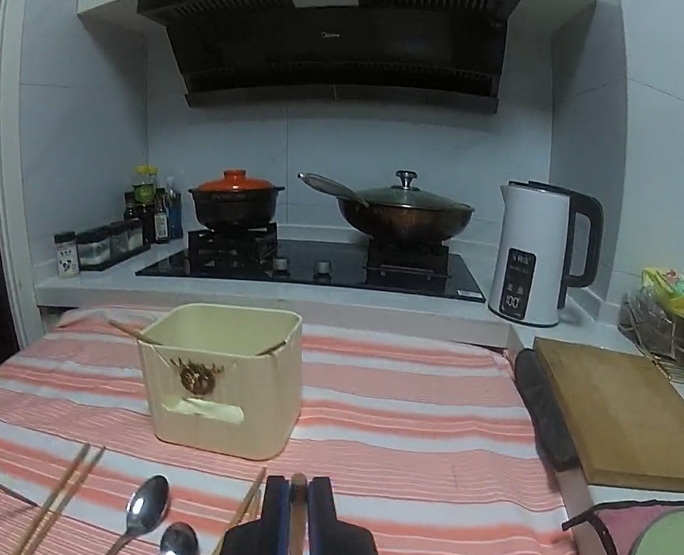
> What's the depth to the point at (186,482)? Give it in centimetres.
38.4
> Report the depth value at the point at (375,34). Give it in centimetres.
101.1
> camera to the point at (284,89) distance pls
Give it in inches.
48.4
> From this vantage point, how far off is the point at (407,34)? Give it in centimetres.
100.0
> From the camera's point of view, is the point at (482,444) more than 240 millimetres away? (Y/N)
Y
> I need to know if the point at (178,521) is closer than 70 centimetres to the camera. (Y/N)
Y
